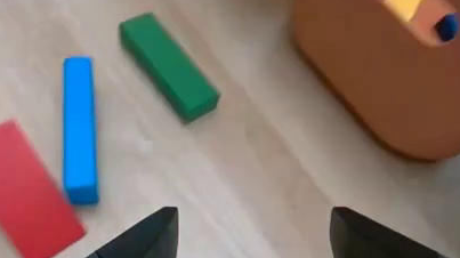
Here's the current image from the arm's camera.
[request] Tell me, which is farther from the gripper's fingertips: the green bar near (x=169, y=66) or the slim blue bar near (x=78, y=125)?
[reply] The green bar.
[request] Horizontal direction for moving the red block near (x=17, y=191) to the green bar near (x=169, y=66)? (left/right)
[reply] Right.
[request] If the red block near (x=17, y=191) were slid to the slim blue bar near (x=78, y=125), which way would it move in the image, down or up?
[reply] Up.
